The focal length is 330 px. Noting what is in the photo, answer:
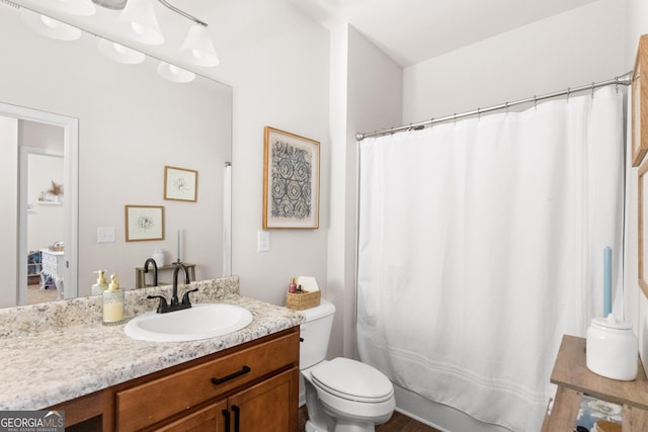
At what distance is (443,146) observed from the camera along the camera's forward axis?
6.25 feet

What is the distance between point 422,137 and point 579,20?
1191 mm

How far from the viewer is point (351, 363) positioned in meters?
1.80

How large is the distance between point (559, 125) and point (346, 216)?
125 centimetres

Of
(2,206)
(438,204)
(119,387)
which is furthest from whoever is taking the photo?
(438,204)

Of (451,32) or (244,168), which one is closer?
(244,168)

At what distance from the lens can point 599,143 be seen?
1.42 m

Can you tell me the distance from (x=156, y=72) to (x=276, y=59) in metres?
0.74

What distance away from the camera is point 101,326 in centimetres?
121

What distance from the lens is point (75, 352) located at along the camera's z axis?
96 centimetres

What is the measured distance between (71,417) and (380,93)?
243 centimetres

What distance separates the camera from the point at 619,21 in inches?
74.0

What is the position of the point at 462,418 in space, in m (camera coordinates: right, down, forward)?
(0.79, 1.15, 1.87)

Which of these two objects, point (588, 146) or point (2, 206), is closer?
point (2, 206)

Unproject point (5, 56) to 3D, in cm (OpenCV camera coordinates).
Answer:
(-106, -53, 109)

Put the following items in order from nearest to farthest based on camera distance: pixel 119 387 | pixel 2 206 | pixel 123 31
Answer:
pixel 119 387, pixel 2 206, pixel 123 31

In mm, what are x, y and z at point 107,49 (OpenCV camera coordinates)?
(-859, -664, 1301)

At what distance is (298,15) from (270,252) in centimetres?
149

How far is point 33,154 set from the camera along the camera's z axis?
1.16 meters

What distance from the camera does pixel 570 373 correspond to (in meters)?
0.95

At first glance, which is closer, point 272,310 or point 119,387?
point 119,387

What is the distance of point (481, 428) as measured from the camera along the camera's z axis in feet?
5.89

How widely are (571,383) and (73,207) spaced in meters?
1.73
